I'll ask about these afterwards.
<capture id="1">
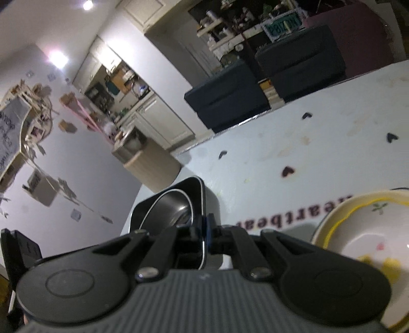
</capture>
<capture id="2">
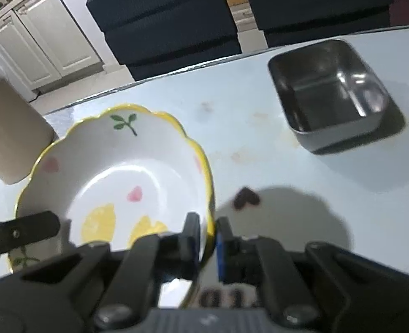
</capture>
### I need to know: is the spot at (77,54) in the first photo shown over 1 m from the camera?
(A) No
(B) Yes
(B) Yes

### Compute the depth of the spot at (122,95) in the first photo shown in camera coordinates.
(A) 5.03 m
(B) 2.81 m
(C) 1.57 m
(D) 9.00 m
(B) 2.81 m

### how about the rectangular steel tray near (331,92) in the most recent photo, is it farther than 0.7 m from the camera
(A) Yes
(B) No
(B) No

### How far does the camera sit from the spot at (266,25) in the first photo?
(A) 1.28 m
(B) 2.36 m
(A) 1.28 m

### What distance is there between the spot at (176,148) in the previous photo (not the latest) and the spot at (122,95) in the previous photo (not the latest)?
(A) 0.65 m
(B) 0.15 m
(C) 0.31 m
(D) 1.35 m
(D) 1.35 m

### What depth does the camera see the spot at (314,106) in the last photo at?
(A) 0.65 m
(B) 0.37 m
(B) 0.37 m

